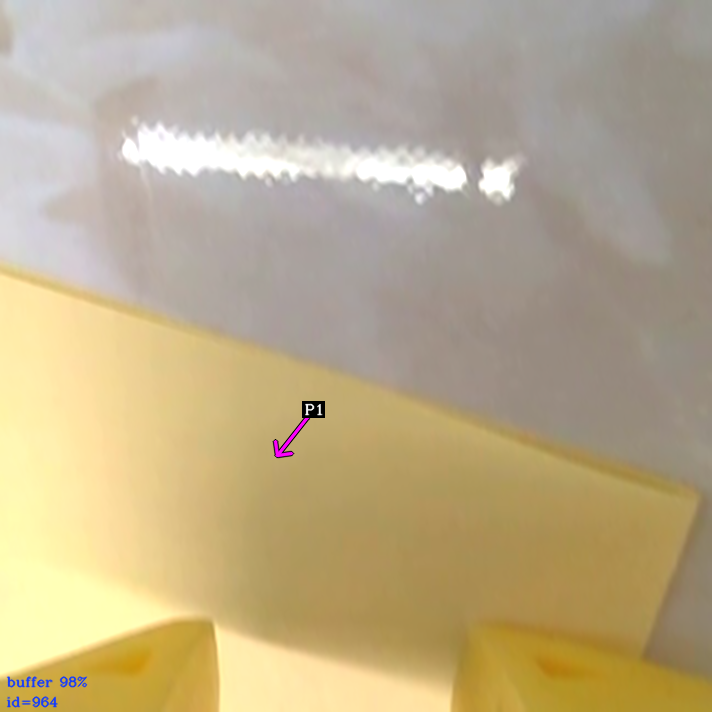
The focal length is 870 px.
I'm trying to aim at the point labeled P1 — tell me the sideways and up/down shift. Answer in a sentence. That's 8 mm to the left and 20 mm up.
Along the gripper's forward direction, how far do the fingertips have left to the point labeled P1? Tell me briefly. 9 mm ahead.
